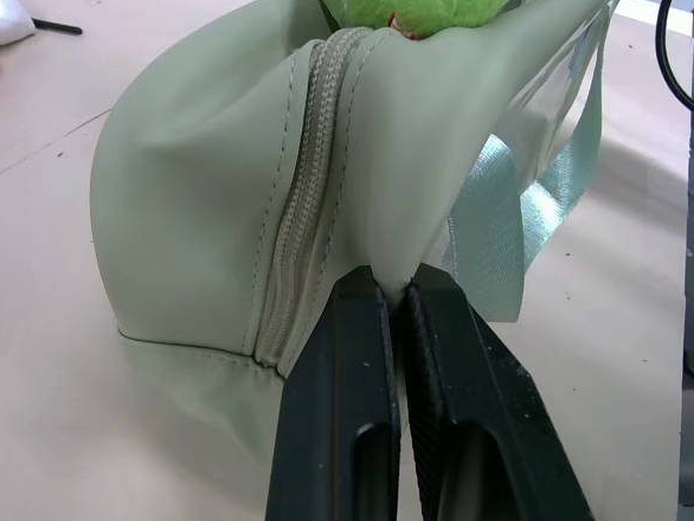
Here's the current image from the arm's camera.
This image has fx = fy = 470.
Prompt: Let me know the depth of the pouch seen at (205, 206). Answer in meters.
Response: That's 0.11 m.

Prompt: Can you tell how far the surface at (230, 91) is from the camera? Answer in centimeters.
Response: Estimated at 11 cm.

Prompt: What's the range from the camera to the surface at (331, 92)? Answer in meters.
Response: Maybe 0.09 m.

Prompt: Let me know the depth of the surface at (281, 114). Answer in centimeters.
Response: The depth is 10 cm.

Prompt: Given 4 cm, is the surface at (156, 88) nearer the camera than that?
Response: No.

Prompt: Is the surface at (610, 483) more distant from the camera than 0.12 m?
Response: Yes.

